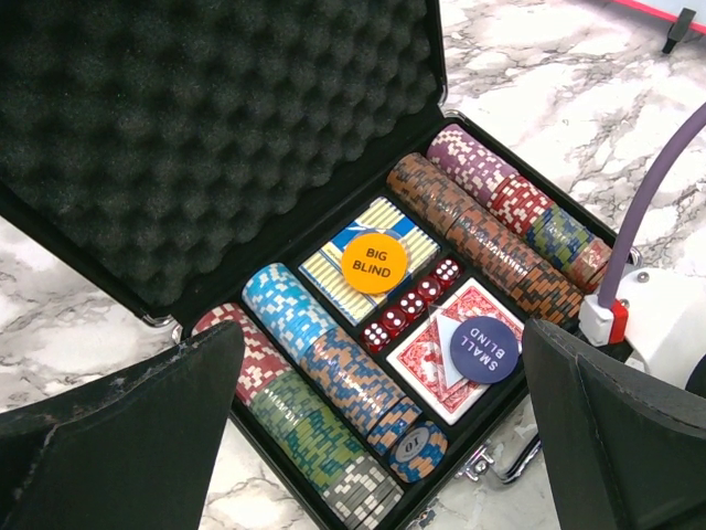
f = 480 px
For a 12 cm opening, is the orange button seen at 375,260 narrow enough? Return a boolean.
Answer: True
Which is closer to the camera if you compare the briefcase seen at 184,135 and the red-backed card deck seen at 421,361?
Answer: The briefcase
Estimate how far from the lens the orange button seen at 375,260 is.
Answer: Approximately 36 cm
